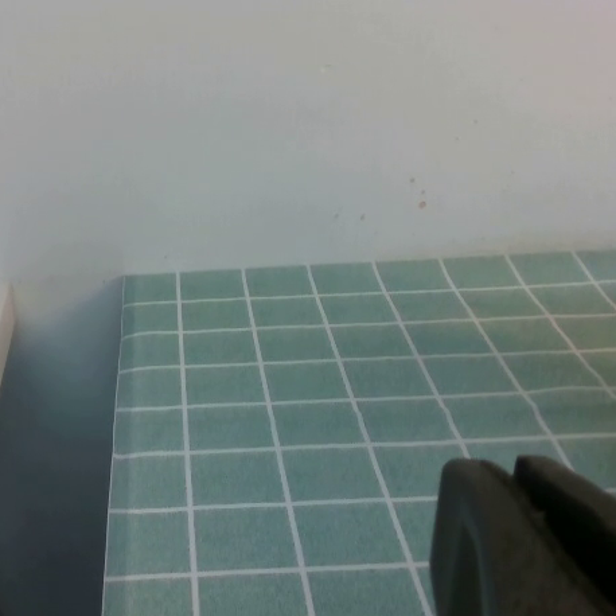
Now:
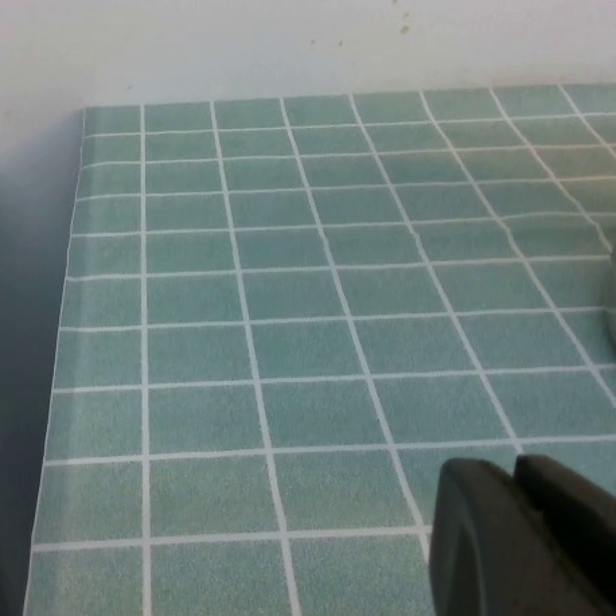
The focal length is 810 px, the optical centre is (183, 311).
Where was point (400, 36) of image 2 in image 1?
[418, 211]
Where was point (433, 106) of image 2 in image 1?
[453, 274]
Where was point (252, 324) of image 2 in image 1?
[294, 506]
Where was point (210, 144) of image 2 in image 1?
[243, 313]
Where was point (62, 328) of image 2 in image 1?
[112, 510]
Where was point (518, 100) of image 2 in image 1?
[534, 267]
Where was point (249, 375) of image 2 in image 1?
[295, 563]
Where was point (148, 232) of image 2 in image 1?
[189, 405]
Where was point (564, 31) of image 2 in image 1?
[574, 204]
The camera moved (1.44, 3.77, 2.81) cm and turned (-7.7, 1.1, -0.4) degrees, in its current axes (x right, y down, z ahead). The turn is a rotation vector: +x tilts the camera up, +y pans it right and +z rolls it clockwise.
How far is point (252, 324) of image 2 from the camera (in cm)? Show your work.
In image 1: (294, 506)
Lens distortion: small
Corrected for the turn = (294, 506) rotated by (7.7, -1.1, 0.4) degrees = (275, 394)
Disparity in y = 394 - 324 = 70 px
Pixels from centre = 394 - 311 = 83 px
Depth = (focal length × move down - pixels from centre × move ahead) / disparity = (810 × 3.77 - 83 × 2.81) / 70 = (3053.7 - 233.23) / 70 = 2820.47 / 70 = 40.3 cm
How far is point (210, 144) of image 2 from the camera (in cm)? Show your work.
In image 1: (243, 313)
Lens distortion: small
Corrected for the turn = (243, 313) rotated by (7.7, -1.1, 0.4) degrees = (228, 204)
Disparity in y = 204 - 144 = 60 px
Pixels from centre = 204 - 311 = -107 px
Depth = (focal length × move down - pixels from centre × move ahead) / disparity = (810 × 3.77 - (-107) × 2.81) / 60 = (3053.7 - (-300.67)) / 60 = 3354.37 / 60 = 55.9 cm
